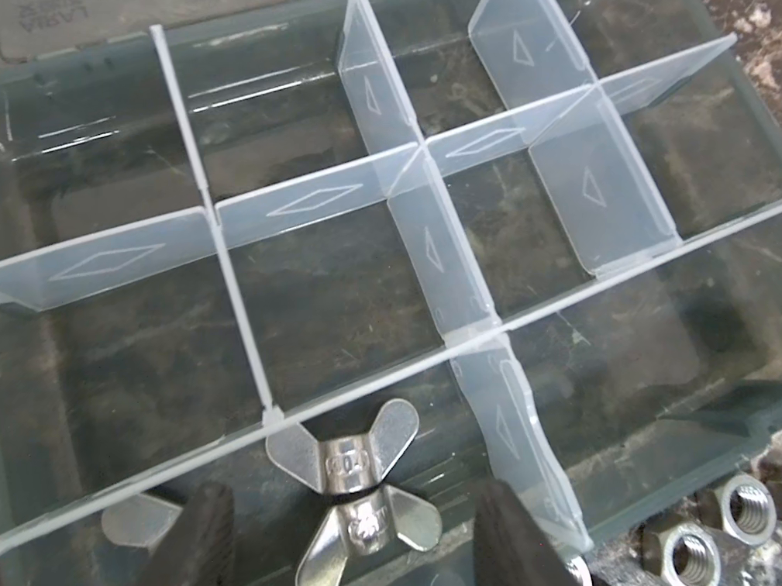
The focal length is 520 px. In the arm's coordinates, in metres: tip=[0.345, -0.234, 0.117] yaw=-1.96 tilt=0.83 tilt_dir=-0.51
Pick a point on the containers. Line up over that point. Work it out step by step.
Containers: pixel (340, 268)
Where the gripper would land: (313, 472)
Error right in the picture ≈ 0.011 m
Error up in the picture ≈ 0.071 m
Picture right, in the arm's axes = (cos(yaw), sin(yaw)) = (cos(-1.96), sin(-1.96)) = (-0.379, -0.925)
Picture up, in the arm's axes = (-sin(yaw), cos(yaw)) = (0.925, -0.379)
Move = error right × picture right + error up × picture up = 0.011 × (-0.379, -0.925) + 0.071 × (0.925, -0.379) = (0.062, -0.037) m
Target = tip + move = (0.345, -0.234) + (0.062, -0.037) = (0.407, -0.271) m
Length of the move = √(0.062² + (-0.037)²) = 0.072 m
Lined up already (within 0.02 m)? 0.072 ≥ 0.02, so no
